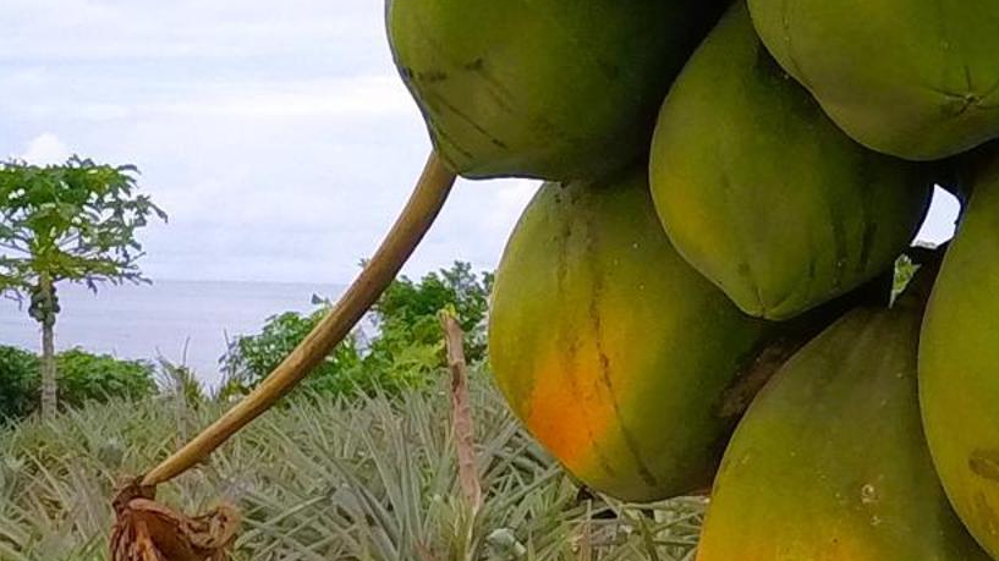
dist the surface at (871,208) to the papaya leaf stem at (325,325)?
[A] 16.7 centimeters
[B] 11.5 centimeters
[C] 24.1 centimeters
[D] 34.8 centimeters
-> [C] 24.1 centimeters
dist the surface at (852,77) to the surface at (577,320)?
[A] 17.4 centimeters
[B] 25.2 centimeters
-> [A] 17.4 centimeters
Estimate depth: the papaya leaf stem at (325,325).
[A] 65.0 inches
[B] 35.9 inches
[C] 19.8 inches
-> [B] 35.9 inches
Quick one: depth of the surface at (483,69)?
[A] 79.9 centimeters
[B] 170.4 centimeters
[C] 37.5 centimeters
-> [A] 79.9 centimeters
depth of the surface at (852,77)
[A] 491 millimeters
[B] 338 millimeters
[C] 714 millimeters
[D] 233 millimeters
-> [C] 714 millimeters
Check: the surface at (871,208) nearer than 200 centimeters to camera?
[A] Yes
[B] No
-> [A] Yes
